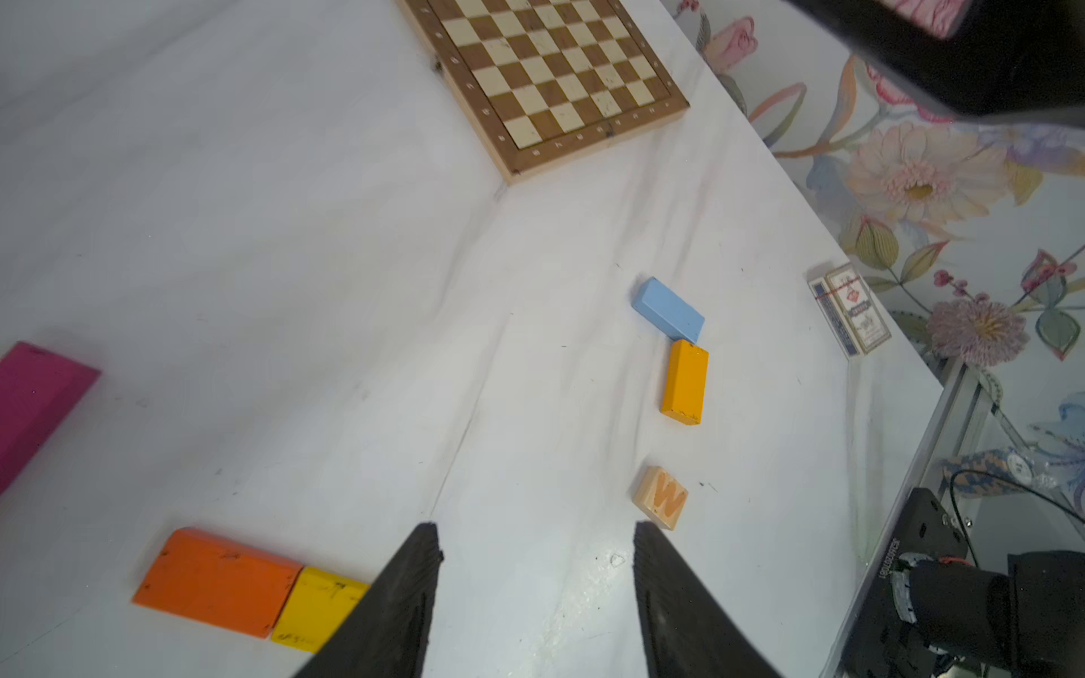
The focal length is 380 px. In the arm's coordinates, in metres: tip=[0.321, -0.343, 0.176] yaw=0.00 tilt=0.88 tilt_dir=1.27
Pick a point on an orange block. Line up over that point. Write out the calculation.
Orange block: pixel (212, 580)
Where the gripper would land: (451, 506)
Gap right in the picture ≈ -0.111 m
Gap up in the picture ≈ -0.027 m
Picture right, in the arm's axes = (cos(yaw), sin(yaw)) = (cos(0.00), sin(0.00)) = (1.000, 0.000)
Picture up, in the arm's axes = (-sin(yaw), cos(yaw)) = (0.000, 1.000)
Move = gap right × picture right + gap up × picture up = -0.111 × (1.000, 0.000) + (-0.027) × (0.000, 1.000) = (-0.111, -0.027) m
Target = tip + move = (0.321, -0.343) + (-0.111, -0.027) = (0.210, -0.370) m
Distance to move = √((-0.111)² + (-0.027)²) = 0.114 m
Lined up to begin with (within 0.02 m)? 0.114 ≥ 0.02, so no
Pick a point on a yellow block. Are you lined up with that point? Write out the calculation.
Yellow block: pixel (687, 370)
Where the gripper would land: (451, 506)
Gap right in the picture ≈ 0.183 m
Gap up in the picture ≈ 0.093 m
Picture right, in the arm's axes = (cos(yaw), sin(yaw)) = (cos(0.00), sin(0.00)) = (1.000, 0.000)
Picture up, in the arm's axes = (-sin(yaw), cos(yaw)) = (0.000, 1.000)
Move = gap right × picture right + gap up × picture up = 0.183 × (1.000, 0.000) + 0.093 × (0.000, 1.000) = (0.183, 0.093) m
Target = tip + move = (0.321, -0.343) + (0.183, 0.093) = (0.504, -0.250) m
Distance to move = √(0.183² + 0.093²) = 0.205 m
Lined up (within 0.02 m)? 0.205 ≥ 0.02, so no
